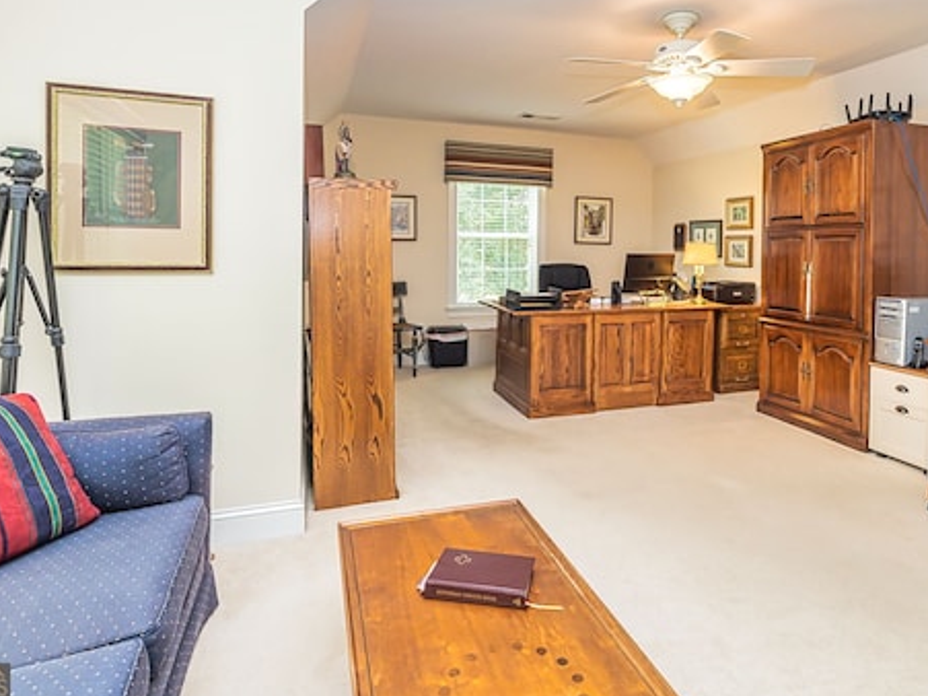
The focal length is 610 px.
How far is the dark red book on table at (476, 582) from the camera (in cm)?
140.2
